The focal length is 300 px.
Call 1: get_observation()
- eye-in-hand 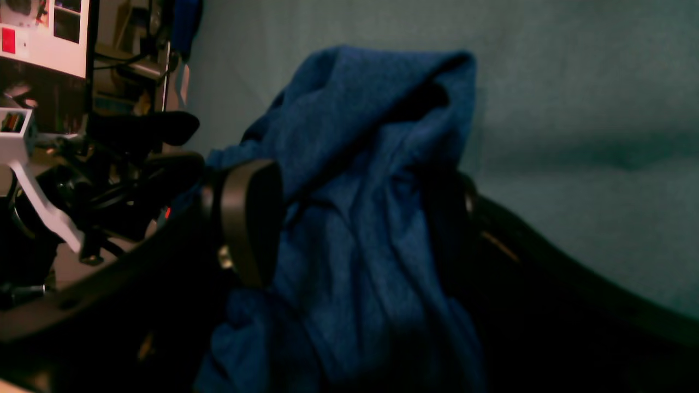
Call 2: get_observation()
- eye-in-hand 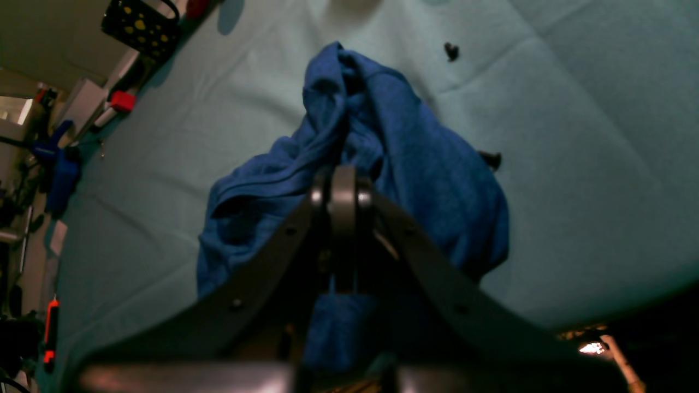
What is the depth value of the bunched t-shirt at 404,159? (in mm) 192 mm
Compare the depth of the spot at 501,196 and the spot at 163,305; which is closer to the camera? the spot at 501,196
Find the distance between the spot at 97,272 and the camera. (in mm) 511 mm
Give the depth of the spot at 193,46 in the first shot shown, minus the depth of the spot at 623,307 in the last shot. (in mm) 395 mm
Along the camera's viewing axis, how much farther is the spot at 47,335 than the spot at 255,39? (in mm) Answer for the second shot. 166 mm
